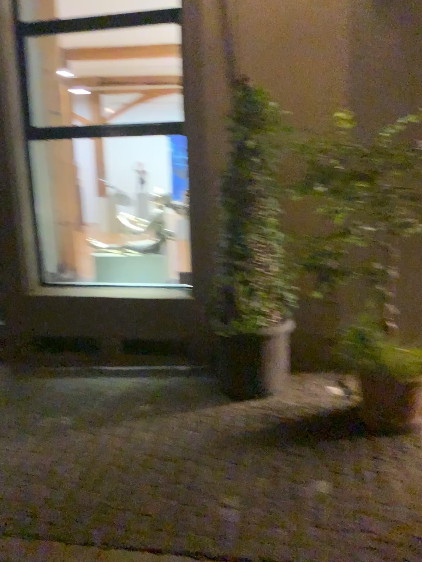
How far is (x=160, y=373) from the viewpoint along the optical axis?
3906 millimetres

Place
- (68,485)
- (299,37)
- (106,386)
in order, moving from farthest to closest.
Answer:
1. (106,386)
2. (299,37)
3. (68,485)

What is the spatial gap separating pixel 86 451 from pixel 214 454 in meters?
0.78

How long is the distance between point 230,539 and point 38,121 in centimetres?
348

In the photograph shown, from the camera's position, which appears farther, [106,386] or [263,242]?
[106,386]

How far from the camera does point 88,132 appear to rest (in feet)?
12.9

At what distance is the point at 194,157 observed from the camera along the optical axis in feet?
11.9

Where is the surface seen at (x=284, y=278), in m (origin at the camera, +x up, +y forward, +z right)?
(0.02, 3.19, 0.49)

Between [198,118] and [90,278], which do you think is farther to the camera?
[90,278]

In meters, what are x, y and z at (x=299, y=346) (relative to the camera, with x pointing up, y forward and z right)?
(-0.50, 3.71, 0.69)

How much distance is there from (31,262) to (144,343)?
1.22 meters

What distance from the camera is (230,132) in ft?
11.6

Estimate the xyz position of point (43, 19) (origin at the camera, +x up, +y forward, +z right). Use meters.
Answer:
(2.20, 4.01, -1.41)

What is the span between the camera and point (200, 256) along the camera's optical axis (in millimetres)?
3740

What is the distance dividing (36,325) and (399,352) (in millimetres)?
3095

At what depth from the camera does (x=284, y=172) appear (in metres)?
3.42

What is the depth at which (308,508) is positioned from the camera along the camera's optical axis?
7.51 ft

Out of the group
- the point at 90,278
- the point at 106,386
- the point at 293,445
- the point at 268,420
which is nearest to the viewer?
the point at 293,445

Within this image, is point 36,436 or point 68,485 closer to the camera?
point 68,485

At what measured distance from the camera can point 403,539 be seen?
2.07 meters

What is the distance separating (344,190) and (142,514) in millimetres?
1963

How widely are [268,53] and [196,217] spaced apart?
4.29ft

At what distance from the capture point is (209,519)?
227 cm
